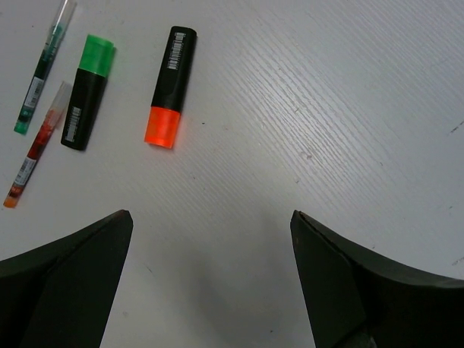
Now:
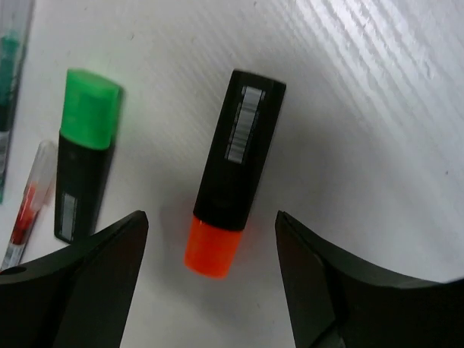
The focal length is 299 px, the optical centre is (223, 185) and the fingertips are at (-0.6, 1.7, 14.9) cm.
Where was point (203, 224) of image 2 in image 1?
[155, 108]
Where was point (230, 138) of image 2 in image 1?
[169, 57]
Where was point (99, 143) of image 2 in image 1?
[100, 72]
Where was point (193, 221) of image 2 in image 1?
[150, 110]
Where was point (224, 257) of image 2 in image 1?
[169, 130]
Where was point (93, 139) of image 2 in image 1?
[97, 69]
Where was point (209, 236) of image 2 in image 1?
[159, 115]
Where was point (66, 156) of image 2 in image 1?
[80, 80]
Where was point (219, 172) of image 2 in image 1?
[165, 76]
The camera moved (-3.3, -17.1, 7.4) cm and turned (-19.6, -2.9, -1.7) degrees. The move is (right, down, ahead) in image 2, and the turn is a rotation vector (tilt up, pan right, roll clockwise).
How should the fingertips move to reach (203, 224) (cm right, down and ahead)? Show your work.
In image 1: (155, 108)
Lens distortion: small
With the camera's turn undone = (155, 108) rotated by (19.6, 2.9, 1.7) degrees = (165, -18)
Shift in y = -18 - 224 = -242 px
Pixels from centre = -18 - 185 = -203 px
Depth = (focal length * move down - pixels from centre * move ahead) / shift = (299 * (-17.1) - (-203) * 7.4) / (-242) = (-5112.9 - (-1502.2)) / (-242) = -3610.7 / (-242) = 14.9 cm
Right of the camera = (x - centre x) * depth / focal length = (203 - 223) * 14.9 / 299 = -1.0 cm
Down from the camera = (y - centre y) * depth / focal length = (224 - 185) * 14.9 / 299 = 1.9 cm
From the fingertips = (right, down, depth) - fingertips = (-1.0, 1.9, 14.9) - (-0.6, 1.7, 14.9) = (-0.4, 0.2, 0.0) cm
Between the fingers? yes
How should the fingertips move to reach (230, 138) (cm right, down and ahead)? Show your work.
In image 1: (169, 57)
Lens distortion: small
With the camera's turn undone = (169, 57) rotated by (19.6, 2.9, 1.7) degrees = (180, -91)
Shift in y = -91 - 138 = -229 px
Pixels from centre = -91 - 185 = -276 px
Depth = (focal length * move down - pixels from centre * move ahead) / shift = (299 * (-17.1) - (-276) * 7.4) / (-229) = (-5112.9 - (-2042.4)) / (-229) = -3070.5 / (-229) = 13.4 cm
Right of the camera = (x - centre x) * depth / focal length = (230 - 223) * 13.4 / 299 = 0.3 cm
Down from the camera = (y - centre y) * depth / focal length = (138 - 185) * 13.4 / 299 = -2.1 cm
From the fingertips = (right, down, depth) - fingertips = (0.3, -2.1, 13.4) - (-0.6, 1.7, 14.9) = (0.9, -3.8, -1.5) cm
Between the fingers? no
